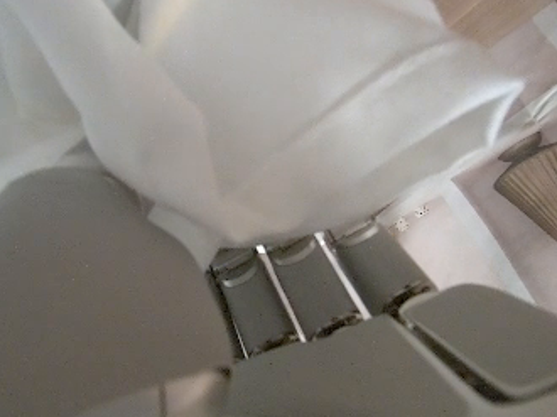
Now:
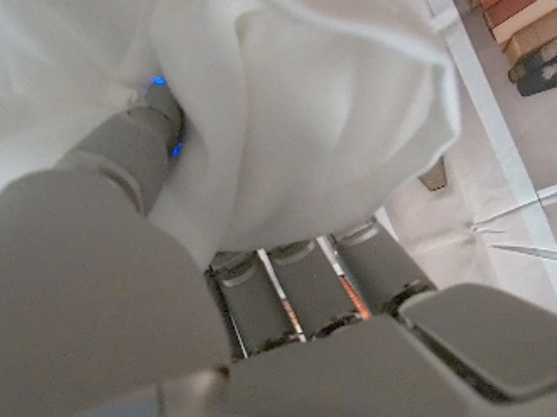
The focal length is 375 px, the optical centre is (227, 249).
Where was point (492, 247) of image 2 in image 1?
out of view
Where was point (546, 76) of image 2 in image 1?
out of view
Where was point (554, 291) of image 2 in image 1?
out of view
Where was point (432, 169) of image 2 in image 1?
out of view
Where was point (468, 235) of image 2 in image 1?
out of view
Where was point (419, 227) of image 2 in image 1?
out of view
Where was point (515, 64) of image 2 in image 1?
out of view
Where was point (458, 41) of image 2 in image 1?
out of view
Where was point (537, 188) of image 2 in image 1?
out of view
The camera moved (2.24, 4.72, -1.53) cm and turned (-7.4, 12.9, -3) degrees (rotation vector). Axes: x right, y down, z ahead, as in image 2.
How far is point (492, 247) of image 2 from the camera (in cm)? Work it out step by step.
Match in image 1: out of view, so can't triangulate
Estimated depth ≈ 44.4 cm
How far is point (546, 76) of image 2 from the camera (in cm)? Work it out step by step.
Match in image 1: out of view, so can't triangulate
Estimated depth ≈ 36.5 cm
